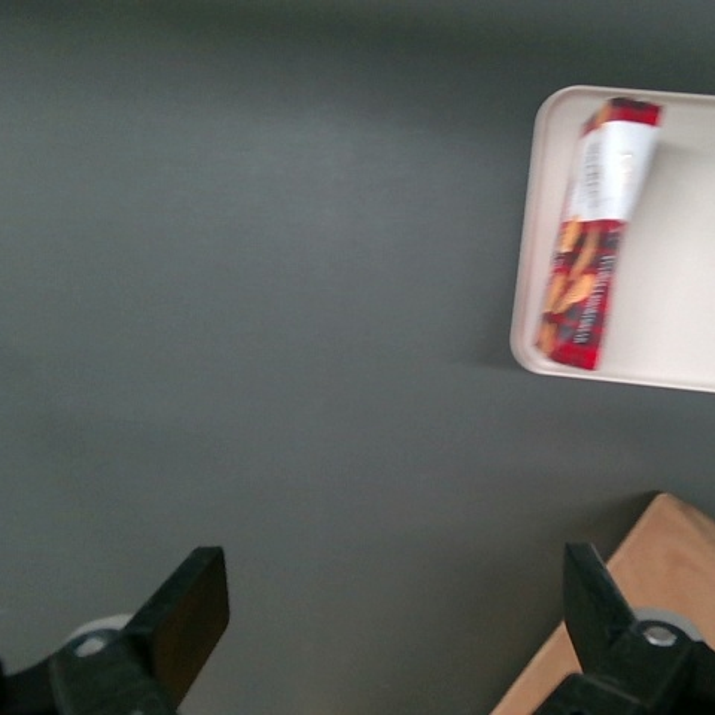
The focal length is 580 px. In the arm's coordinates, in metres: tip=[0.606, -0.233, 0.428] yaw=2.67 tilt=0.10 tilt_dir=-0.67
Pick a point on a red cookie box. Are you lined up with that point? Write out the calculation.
Red cookie box: at (590, 236)
Going straight down, the gripper lands at: (459, 356)
Gap right in the picture ~ 0.110 m
Gap up in the picture ~ 0.109 m
Picture right, in the arm's axes = (cos(yaw), sin(yaw)) = (cos(2.67), sin(2.67)) = (-0.891, 0.454)
Picture up, in the arm's axes = (-sin(yaw), cos(yaw)) = (-0.454, -0.891)
Move = gap right * picture right + gap up * picture up = 0.110 * (-0.891, 0.454) + 0.109 * (-0.454, -0.891) = (-0.147, -0.047) m
New position = tip + move = (0.606, -0.233) + (-0.147, -0.047) = (0.459, -0.280) m
Distance to move = sqrt((-0.147)**2 + (-0.047)**2) = 0.154 m
Lined up (within 0.02 m)? 0.154 >= 0.02, so no
